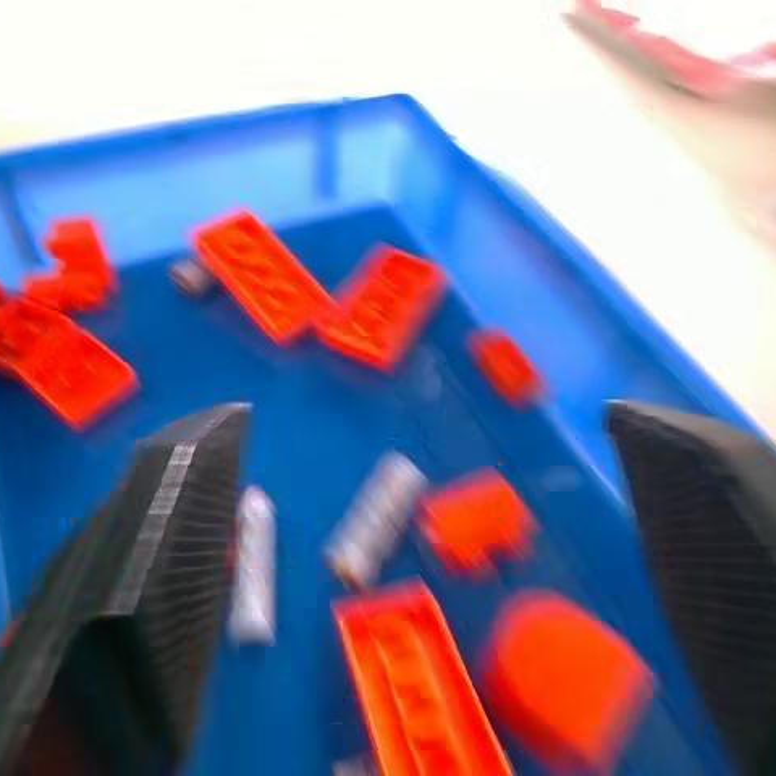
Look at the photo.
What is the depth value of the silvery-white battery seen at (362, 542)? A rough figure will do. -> 19 cm.
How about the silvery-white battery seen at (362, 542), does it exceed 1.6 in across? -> Nope.
